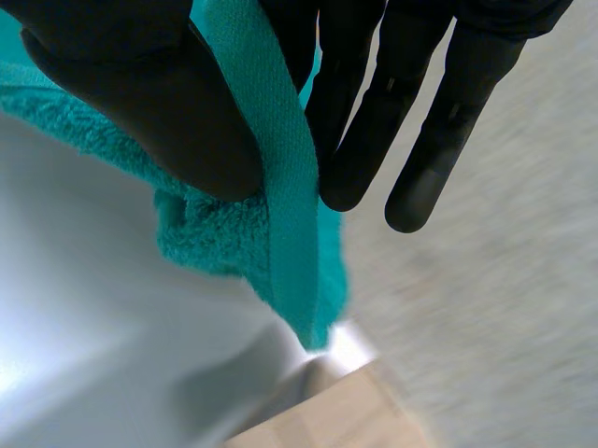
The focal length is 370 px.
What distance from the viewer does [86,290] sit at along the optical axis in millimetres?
275

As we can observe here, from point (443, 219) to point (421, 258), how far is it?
6.6 cm

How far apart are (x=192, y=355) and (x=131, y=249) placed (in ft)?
0.37

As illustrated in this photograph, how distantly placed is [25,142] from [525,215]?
596mm

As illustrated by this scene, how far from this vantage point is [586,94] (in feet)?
1.56

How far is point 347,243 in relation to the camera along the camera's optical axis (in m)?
0.60

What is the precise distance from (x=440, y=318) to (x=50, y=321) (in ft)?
1.65

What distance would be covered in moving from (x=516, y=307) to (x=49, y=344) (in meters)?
0.55

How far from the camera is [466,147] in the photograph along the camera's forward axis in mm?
527

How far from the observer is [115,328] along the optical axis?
10.69 inches

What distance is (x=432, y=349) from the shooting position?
1.848 feet

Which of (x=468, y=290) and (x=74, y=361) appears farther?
(x=468, y=290)

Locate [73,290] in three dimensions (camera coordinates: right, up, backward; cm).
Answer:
(-16.3, -5.1, -26.7)

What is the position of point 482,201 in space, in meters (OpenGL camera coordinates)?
(0.268, 0.028, -0.525)

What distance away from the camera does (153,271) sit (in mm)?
344

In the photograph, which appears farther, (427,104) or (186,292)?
(427,104)

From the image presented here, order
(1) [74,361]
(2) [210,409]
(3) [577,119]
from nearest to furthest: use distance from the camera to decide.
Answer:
(1) [74,361] < (2) [210,409] < (3) [577,119]

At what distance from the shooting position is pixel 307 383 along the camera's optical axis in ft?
1.14

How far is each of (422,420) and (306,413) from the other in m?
0.40

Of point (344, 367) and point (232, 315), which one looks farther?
point (344, 367)

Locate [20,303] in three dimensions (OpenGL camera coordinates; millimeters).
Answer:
(-176, -53, -233)

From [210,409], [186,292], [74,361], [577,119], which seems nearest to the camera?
[74,361]

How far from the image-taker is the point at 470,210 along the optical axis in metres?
0.53
